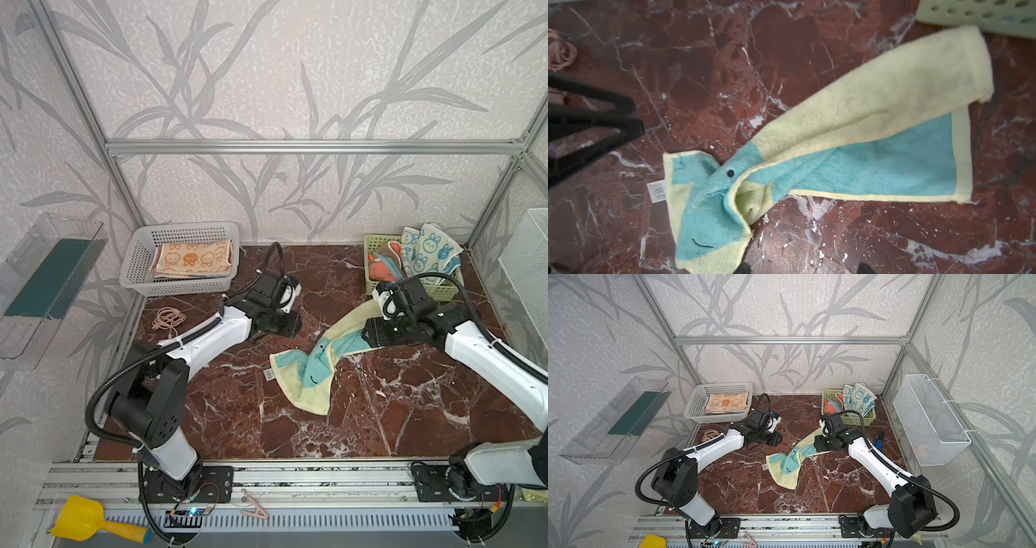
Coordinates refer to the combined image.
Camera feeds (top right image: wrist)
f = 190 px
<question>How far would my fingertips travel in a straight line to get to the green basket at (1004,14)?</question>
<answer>0.268 meters</answer>
